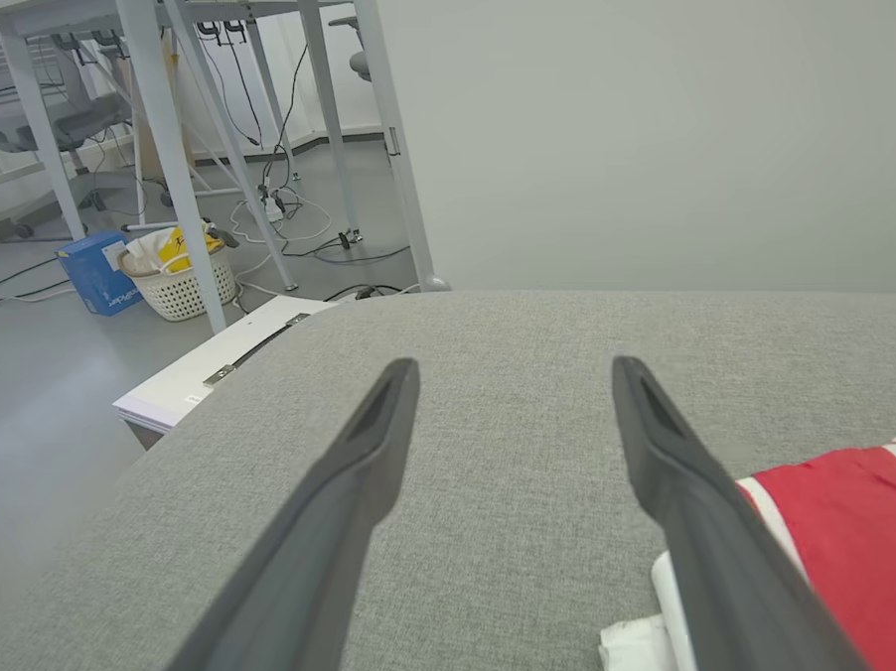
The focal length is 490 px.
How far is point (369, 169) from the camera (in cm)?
240.9
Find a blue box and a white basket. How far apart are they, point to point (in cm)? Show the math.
Blue box: pixel (87, 256), depth ≈ 127.4 cm
White basket: pixel (167, 289), depth ≈ 121.6 cm
Offset in the image plane ≈ 28.2 cm
Depth offset = 127.4 - 121.6 = 5.8 cm
Distance = √(offset in the image plane² + depth offset²) = √(28.2² + 5.8²) = 28.8 cm
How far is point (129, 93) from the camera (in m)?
1.996
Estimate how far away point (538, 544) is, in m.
0.205
